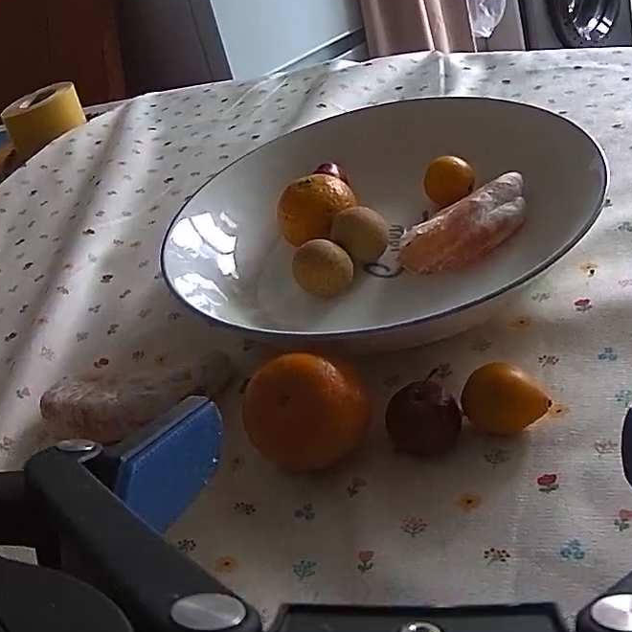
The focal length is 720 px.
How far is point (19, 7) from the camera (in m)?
1.156
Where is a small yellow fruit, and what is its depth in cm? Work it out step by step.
Pixel: (503, 396)
Opposite edges: (472, 372), (528, 427)
Apparent size = √((528 − 472)² + (427 − 372)²) = 78 px
Real size ≈ 2.7 cm
Depth = focal length × real size / apparent size = 720 × 2.7 / 78 = 24.9 cm
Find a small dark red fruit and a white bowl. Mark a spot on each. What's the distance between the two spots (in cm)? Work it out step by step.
Small dark red fruit: at (421, 418), depth ≈ 22.9 cm
White bowl: at (553, 150), depth ≈ 34.3 cm
Difference in the image plane ≈ 12.0 cm
Depth difference = 34.3 − 22.9 = 11.4 cm
Straight-line distance = √(difference in the image plane² + depth difference²) = √(12.0² + 11.4²) = 16.6 cm
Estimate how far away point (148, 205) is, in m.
0.450
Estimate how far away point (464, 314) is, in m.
0.242
